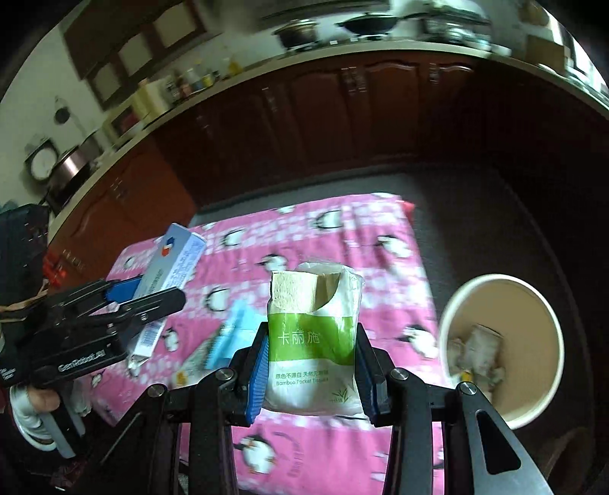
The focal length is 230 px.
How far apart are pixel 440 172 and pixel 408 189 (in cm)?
27.9

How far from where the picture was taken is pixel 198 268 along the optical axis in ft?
1.368

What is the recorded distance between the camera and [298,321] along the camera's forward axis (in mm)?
104

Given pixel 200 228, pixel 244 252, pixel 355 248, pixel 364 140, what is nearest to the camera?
pixel 355 248

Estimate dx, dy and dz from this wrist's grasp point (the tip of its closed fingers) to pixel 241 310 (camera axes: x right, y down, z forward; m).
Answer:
(-0.074, 0.009, 0.126)

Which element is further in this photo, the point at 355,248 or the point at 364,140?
the point at 364,140

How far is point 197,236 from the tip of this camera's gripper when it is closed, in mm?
105

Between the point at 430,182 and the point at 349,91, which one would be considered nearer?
the point at 349,91

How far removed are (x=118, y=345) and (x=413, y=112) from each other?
135.9 centimetres

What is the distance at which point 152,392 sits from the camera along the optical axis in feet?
0.199

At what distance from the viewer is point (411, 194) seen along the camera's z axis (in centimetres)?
112.2

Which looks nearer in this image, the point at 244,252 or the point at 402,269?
the point at 402,269

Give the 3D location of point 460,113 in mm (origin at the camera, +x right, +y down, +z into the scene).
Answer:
(831, -846, 849)

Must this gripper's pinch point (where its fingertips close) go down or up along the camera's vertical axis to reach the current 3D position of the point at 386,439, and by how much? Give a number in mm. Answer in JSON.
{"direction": "down", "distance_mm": 109}

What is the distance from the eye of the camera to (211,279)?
1.271 ft

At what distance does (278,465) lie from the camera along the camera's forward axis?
158 millimetres

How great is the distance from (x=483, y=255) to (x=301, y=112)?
1086 millimetres

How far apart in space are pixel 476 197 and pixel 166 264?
4.435 ft

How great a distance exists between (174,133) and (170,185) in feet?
1.107

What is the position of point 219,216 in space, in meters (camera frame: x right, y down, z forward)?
(-0.581, -0.358, 1.465)

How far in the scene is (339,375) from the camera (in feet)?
0.315

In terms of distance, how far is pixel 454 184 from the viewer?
3.485 feet

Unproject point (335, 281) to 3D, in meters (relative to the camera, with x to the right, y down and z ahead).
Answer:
(0.013, 0.005, 0.110)

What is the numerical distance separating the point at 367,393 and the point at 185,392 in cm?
6.5

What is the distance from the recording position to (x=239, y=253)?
404 mm

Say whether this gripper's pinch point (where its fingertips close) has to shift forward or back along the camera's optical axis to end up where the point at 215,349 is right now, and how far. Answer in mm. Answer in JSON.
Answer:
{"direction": "forward", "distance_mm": 97}

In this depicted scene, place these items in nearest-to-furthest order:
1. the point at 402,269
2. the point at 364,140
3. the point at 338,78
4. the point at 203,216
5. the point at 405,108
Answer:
the point at 402,269 < the point at 338,78 < the point at 405,108 < the point at 364,140 < the point at 203,216
